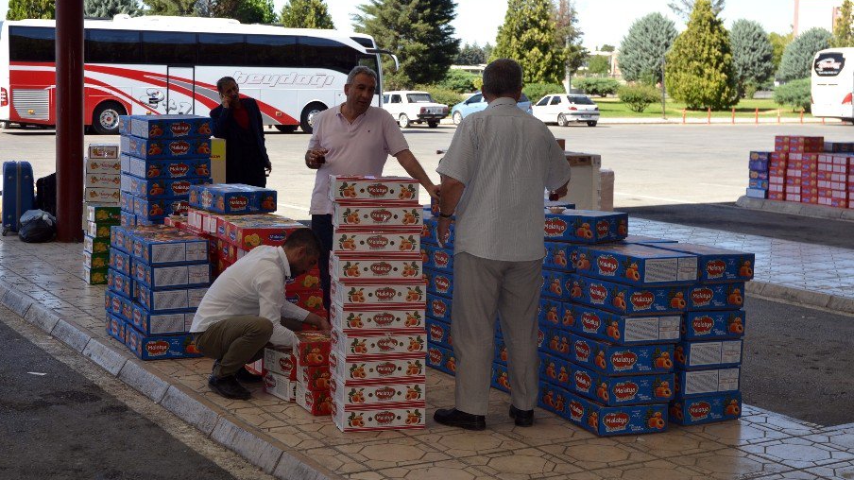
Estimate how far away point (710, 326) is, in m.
6.115
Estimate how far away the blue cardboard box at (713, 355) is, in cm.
613.3
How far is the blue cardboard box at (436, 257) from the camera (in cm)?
709.8
